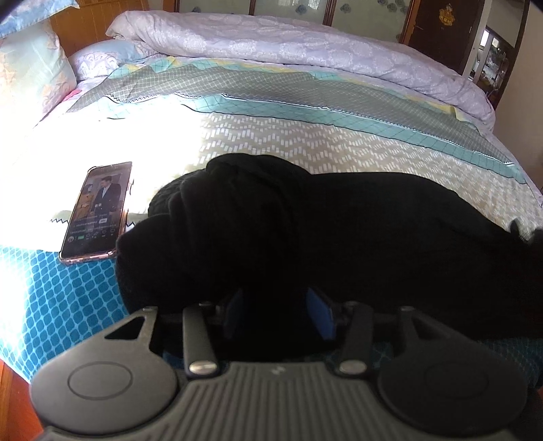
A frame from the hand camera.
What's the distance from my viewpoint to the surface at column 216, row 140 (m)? roughly 0.354 m
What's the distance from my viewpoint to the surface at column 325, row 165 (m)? roughly 0.348 m
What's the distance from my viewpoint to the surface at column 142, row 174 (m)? roughly 0.284 m
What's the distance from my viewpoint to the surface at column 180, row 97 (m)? roughly 0.437 m
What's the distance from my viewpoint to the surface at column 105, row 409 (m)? roughly 0.038 m
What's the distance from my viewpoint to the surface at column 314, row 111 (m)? roughly 0.474 m
